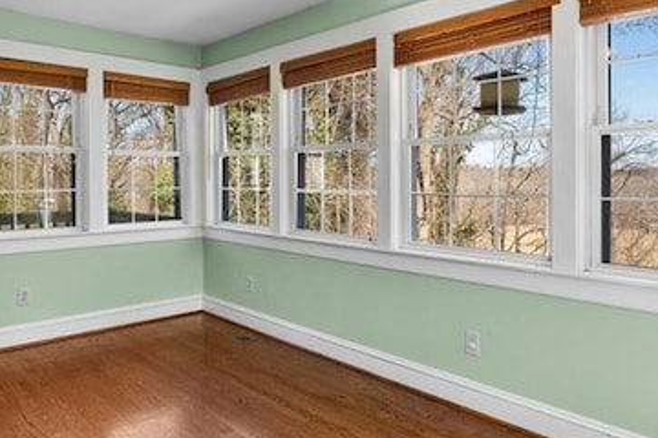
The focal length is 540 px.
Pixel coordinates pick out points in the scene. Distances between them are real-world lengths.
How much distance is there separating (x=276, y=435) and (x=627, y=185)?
79.2 inches

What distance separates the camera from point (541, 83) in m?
2.69

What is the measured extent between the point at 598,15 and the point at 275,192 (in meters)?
2.54

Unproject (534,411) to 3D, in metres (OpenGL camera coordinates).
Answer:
(0.99, -0.92, -2.67)

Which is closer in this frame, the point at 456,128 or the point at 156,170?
the point at 456,128

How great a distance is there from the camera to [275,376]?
135 inches

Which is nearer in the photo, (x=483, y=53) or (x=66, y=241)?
(x=483, y=53)

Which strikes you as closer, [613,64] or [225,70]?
[613,64]

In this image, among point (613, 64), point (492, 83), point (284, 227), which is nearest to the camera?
point (613, 64)

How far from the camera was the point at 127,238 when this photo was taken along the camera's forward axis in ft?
14.8

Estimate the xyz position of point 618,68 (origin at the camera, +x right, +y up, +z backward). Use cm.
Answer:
(132, 69, -243)

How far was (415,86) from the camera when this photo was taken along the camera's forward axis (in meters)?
3.24

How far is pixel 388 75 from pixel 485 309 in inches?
57.9

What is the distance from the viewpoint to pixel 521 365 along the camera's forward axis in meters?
2.73

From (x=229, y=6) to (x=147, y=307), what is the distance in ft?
8.53

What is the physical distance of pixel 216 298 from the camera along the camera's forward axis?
4845mm

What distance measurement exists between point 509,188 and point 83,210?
3268 mm

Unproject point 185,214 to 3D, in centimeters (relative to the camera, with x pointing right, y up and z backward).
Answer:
(-132, 5, -492)

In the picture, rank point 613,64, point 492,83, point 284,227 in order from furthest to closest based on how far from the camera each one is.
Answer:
point 284,227
point 492,83
point 613,64

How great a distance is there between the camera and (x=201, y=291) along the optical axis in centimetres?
500

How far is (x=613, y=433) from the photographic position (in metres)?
2.42

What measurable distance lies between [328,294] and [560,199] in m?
1.76

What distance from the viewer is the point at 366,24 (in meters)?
3.35
